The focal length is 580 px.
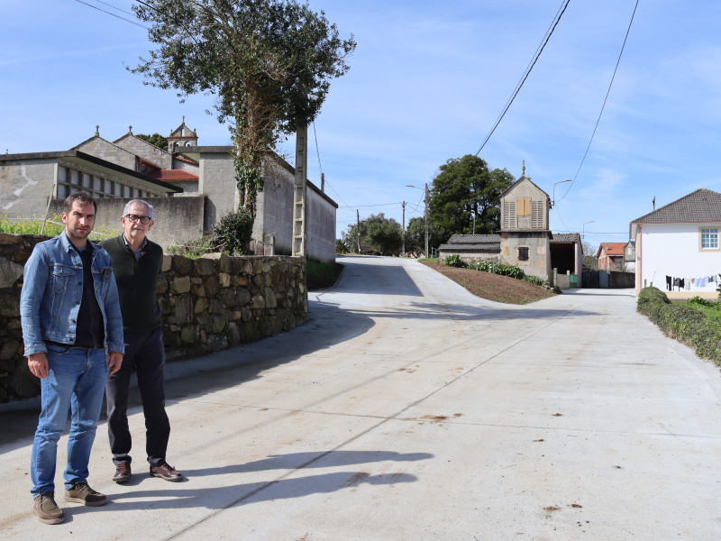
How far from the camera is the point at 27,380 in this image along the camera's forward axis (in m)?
6.01

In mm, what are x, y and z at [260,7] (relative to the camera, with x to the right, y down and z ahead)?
(-2618, -6845, 15168)

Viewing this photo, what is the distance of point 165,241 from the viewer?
18671 mm

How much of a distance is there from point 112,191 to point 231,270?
13948mm

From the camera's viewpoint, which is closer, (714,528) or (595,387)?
(714,528)

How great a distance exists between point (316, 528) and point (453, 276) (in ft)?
91.6

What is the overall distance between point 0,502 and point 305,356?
20.8 ft

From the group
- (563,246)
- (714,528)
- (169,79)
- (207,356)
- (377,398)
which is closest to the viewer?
(714,528)

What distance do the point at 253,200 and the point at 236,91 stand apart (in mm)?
2920

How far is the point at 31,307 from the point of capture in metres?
3.25

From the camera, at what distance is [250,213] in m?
15.5

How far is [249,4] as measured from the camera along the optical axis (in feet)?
49.7

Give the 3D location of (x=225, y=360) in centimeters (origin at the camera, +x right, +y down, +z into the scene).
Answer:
(-213, 142, 920)

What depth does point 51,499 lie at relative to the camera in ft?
10.9

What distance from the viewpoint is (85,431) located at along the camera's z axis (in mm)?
3522

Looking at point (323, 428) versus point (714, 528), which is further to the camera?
point (323, 428)

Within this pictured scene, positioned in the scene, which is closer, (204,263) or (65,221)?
(65,221)

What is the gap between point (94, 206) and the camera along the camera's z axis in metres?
3.59

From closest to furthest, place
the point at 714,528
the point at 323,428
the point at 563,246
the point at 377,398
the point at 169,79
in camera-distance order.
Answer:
the point at 714,528
the point at 323,428
the point at 377,398
the point at 169,79
the point at 563,246

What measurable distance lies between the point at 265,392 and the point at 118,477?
3.11 metres

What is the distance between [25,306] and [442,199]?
63.8 metres

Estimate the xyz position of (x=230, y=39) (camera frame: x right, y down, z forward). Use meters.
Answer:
(-3.39, -6.02, 15.15)

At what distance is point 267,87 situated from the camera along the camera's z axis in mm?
15185
